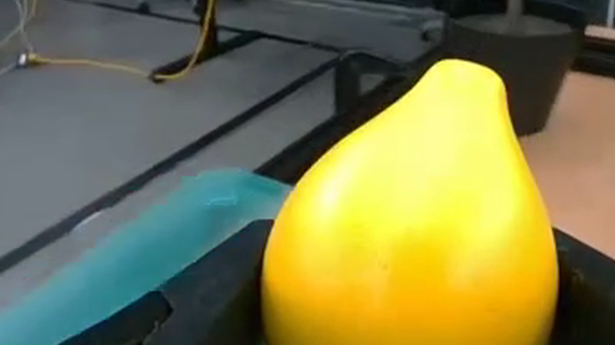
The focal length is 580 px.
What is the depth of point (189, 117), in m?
2.532
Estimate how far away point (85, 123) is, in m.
2.515
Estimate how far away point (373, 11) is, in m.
3.832
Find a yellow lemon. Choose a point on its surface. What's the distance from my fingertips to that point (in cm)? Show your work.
Where the fingertips would meet: pixel (399, 248), depth ≈ 11.0 cm
Yellow lemon: pixel (409, 277), depth ≈ 7.4 cm
Forward = object depth − fingertip depth = 7.4 − 11.0 = -3.6 cm
Right of the fingertips ≈ -0.2 cm
Down from the fingertips ≈ -0.2 cm
Total distance = √(forward² + right² + down²) = √((-3.6)² + (-0.2)² + (-0.2)²) = 3.6 cm
